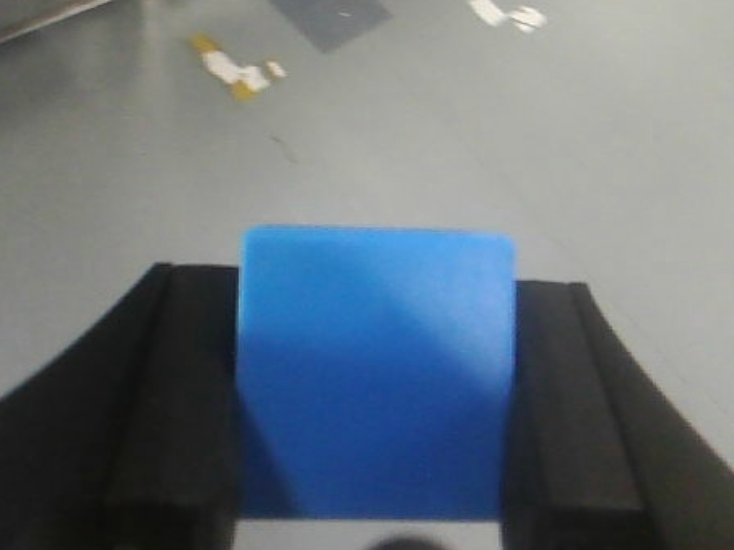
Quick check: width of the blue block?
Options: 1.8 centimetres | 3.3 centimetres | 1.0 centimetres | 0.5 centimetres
3.3 centimetres
